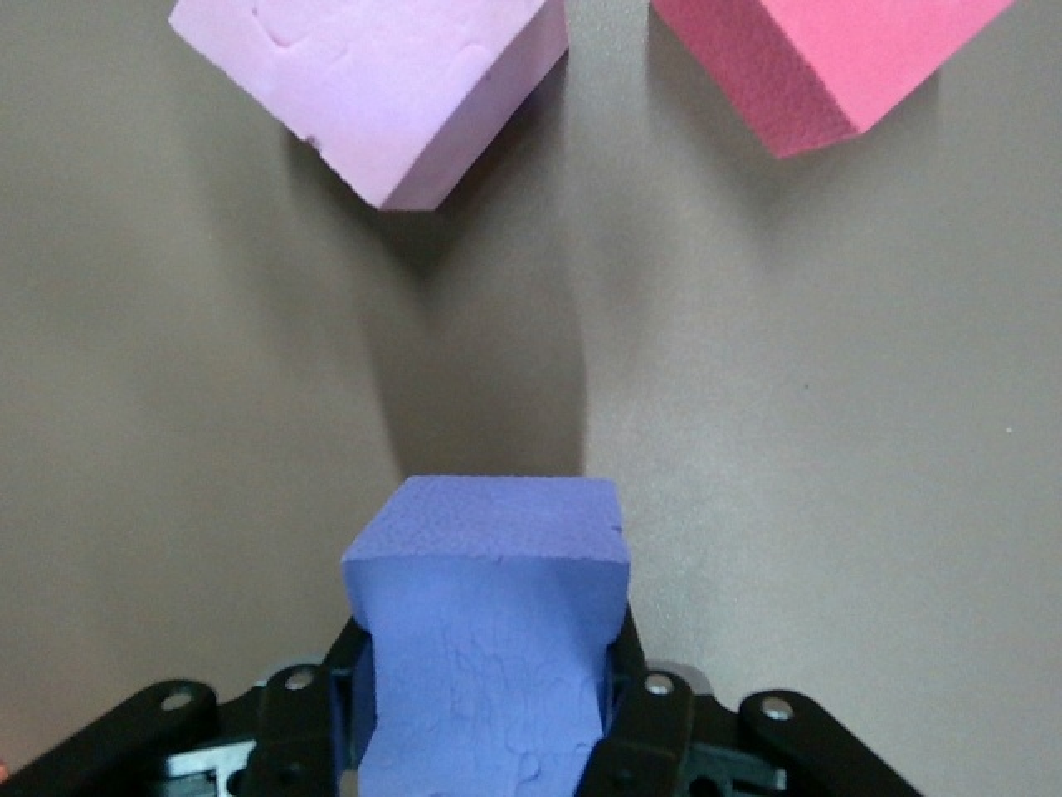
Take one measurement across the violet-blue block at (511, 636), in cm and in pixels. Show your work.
Physical span ≈ 5.1 cm
Edges: (372, 636), (614, 636)
Apparent span = 614 - 372 = 242 px
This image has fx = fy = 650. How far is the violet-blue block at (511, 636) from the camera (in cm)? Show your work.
Distance = focal length * physical span / apparent span = 650 * 5.1 / 242 = 13.7 cm
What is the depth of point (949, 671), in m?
0.24
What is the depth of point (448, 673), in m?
0.13
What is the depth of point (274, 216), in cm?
20.7
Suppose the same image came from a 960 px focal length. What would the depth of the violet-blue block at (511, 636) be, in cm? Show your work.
Distance = focal length * physical span / apparent span = 960 * 5.1 / 242 = 20.2 cm
